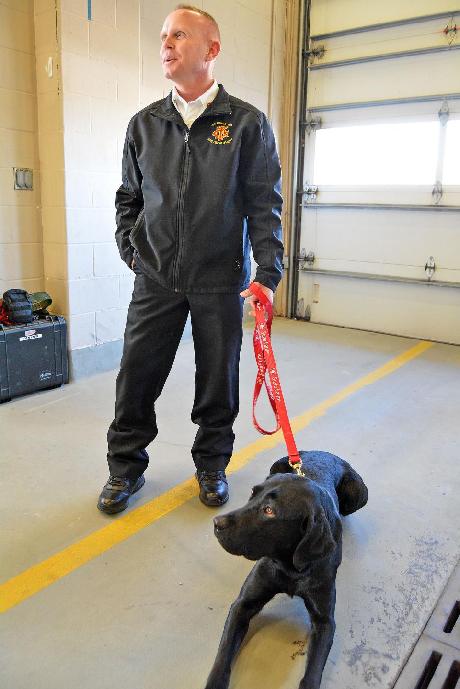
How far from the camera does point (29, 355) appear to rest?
3641 millimetres

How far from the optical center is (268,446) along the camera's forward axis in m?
3.04

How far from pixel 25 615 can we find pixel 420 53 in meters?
5.57

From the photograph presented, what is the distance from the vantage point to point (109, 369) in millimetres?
4273

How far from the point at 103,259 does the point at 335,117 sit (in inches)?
127

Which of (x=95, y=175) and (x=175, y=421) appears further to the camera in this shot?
(x=95, y=175)

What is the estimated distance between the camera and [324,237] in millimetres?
6129

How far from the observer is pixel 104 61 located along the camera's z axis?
385 centimetres

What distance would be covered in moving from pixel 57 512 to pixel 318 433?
152cm

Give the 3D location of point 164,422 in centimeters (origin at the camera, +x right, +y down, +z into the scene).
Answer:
(-39, 46, 330)

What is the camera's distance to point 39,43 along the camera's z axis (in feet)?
12.0

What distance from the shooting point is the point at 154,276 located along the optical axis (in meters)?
2.23

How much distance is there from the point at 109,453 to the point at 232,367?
639mm

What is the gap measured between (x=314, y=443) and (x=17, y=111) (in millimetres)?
2873

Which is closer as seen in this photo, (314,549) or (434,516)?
(314,549)

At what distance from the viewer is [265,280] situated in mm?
2221

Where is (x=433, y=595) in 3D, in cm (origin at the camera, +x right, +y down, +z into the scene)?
(69, 85, 188)

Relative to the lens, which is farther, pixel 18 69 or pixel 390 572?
pixel 18 69

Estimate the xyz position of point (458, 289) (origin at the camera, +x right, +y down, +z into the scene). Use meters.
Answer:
(2.19, -0.53, 5.37)

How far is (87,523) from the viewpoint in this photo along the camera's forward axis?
7.36 feet

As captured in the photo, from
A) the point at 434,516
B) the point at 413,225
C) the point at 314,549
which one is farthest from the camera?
the point at 413,225

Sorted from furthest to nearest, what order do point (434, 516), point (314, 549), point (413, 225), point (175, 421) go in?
1. point (413, 225)
2. point (175, 421)
3. point (434, 516)
4. point (314, 549)

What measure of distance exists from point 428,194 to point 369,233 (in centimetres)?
69
